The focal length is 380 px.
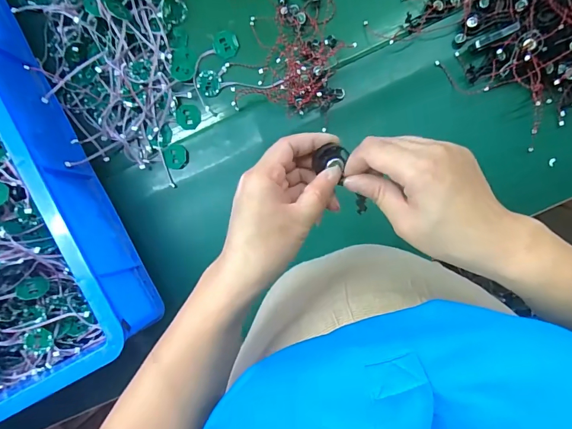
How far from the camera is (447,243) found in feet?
0.781

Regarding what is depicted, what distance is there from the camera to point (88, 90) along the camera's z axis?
0.561 metres

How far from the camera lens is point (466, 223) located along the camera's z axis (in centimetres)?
23.3

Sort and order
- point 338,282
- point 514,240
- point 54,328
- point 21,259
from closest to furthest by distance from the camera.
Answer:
1. point 514,240
2. point 338,282
3. point 21,259
4. point 54,328

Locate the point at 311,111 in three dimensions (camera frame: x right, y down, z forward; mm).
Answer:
(37, -147, 539)

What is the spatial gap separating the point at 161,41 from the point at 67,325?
40.8 cm

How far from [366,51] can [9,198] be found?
49.8 cm

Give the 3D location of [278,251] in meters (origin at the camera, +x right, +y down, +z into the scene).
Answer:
(-0.005, 0.025, 0.259)

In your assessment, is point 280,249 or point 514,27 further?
point 514,27

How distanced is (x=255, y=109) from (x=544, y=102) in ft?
1.287

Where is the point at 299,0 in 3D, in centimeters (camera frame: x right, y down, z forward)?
(1.9, -30.1, 53.6)

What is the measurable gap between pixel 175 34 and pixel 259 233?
43.2 cm

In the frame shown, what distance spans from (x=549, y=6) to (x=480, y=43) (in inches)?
3.17

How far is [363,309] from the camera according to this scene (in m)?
0.300

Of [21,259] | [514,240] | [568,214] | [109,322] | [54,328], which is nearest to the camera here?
[514,240]

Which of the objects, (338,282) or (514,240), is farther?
(338,282)

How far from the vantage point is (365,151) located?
25.5cm

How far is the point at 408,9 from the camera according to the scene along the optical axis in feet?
1.719

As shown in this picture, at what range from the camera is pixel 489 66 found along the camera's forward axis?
50.1 cm

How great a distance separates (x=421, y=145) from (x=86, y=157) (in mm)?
478

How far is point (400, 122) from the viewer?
22.58 inches

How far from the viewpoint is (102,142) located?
0.562 meters

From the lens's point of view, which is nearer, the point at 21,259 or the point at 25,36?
the point at 21,259
